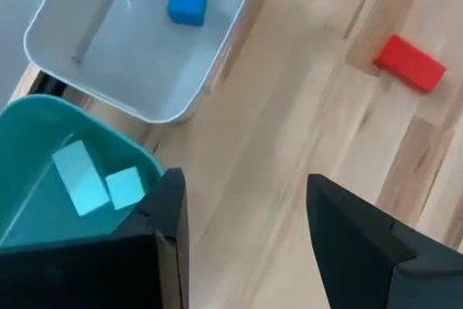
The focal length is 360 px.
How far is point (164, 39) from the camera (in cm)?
34.9
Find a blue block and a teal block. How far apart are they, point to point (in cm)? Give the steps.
Blue block: pixel (185, 6), depth ≈ 32.3 cm
Teal block: pixel (77, 170), depth ≈ 30.9 cm
Difference across the image ≈ 17.4 cm
Depth difference = 32.3 − 30.9 = 1.4 cm
Distance = √(difference across the image² + depth difference²) = √(17.4² + 1.4²) = 17.5 cm
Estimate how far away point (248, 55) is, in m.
0.349
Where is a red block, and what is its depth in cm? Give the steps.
Position in the image: (402, 60)
Edges: (384, 48), (436, 82)
Span in the image = √((436 − 384)² + (82 − 48)²) = 62 px
True span ≈ 5.8 cm
Distance = focal length × true span ÷ span in the image = 360 × 5.8 ÷ 62 = 33.7 cm
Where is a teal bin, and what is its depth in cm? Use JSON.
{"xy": [3, 208], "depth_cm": 31.9}
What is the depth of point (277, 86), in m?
0.346
